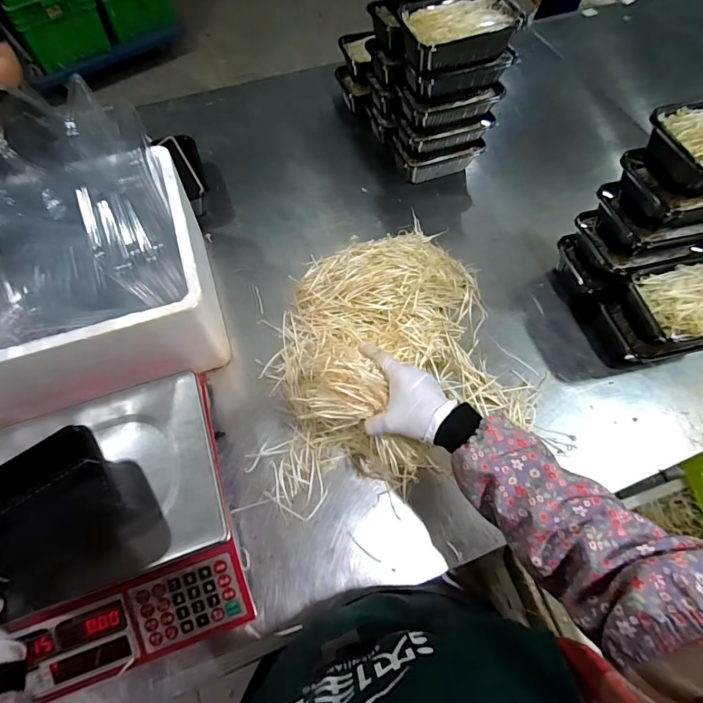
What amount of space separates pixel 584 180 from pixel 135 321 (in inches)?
36.32

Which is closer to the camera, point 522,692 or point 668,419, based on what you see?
point 522,692

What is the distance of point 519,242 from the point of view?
82.2cm

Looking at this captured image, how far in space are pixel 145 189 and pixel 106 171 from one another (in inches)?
2.11

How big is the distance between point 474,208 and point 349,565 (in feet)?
2.25

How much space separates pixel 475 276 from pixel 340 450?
0.40 m

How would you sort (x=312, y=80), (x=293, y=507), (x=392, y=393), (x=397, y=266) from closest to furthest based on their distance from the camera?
(x=392, y=393), (x=293, y=507), (x=397, y=266), (x=312, y=80)

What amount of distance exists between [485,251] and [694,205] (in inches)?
12.17

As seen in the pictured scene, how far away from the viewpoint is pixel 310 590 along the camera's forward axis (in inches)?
22.59

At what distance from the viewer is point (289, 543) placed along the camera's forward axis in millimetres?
595

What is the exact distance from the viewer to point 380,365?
52.4 centimetres

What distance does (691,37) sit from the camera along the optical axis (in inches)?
45.49

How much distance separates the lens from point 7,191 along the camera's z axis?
19.04 inches

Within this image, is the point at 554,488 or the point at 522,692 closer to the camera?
the point at 522,692

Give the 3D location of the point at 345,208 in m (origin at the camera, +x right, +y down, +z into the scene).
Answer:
(-0.014, -0.301, 0.847)

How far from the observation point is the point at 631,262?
66.1 centimetres

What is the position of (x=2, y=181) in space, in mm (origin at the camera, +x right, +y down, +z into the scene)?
(-442, -216, 489)

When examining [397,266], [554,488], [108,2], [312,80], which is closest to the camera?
[554,488]

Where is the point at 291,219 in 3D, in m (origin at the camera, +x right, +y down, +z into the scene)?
(-0.124, -0.273, 0.833)

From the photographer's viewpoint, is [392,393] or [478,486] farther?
[392,393]

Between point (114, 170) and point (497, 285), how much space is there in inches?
25.31

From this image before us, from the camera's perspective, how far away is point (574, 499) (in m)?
0.40

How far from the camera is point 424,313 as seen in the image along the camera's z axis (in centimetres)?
70.5
